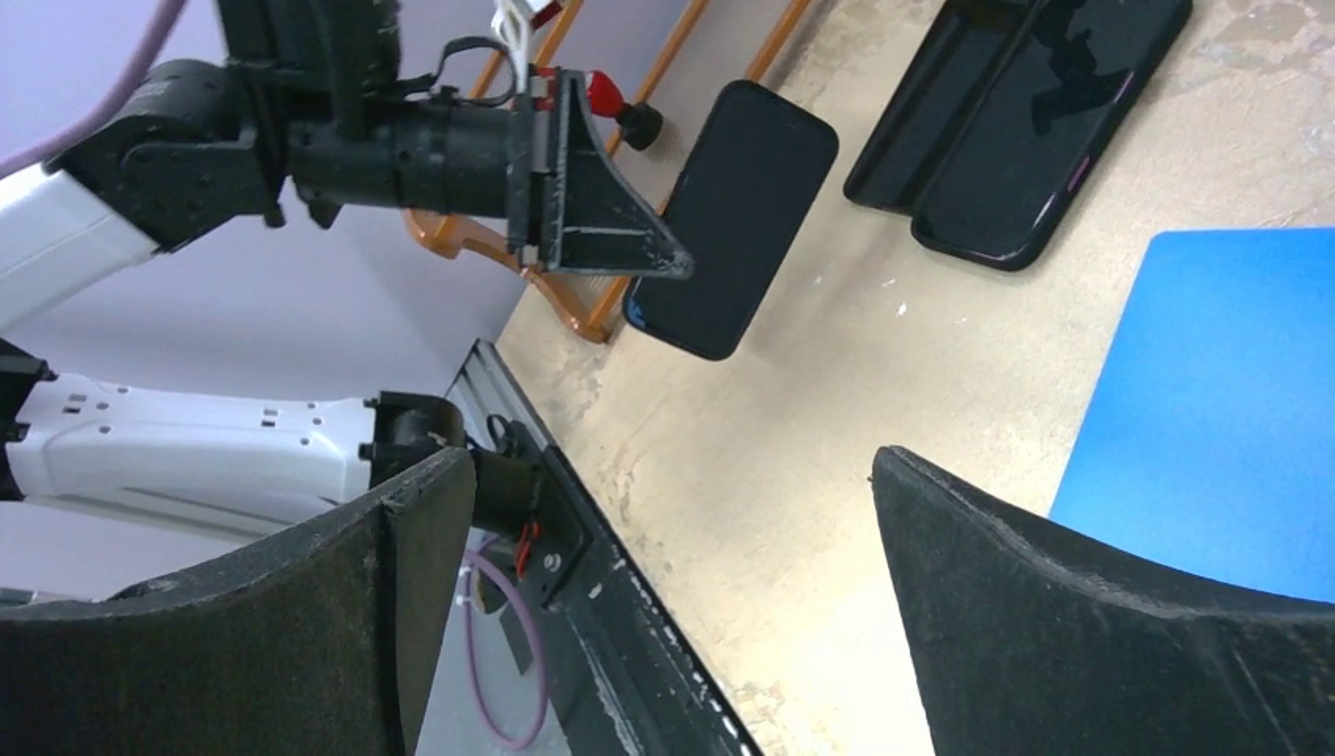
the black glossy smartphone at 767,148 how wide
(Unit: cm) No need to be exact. Something like 7 centimeters.
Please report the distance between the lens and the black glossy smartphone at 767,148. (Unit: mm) Looks like 378 millimeters.
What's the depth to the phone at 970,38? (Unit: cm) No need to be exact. Its depth is about 39 centimeters.
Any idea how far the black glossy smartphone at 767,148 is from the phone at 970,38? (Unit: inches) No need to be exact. 6 inches
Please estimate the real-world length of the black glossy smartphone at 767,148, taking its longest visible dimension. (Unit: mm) I'd put the black glossy smartphone at 767,148 at 149 millimeters.
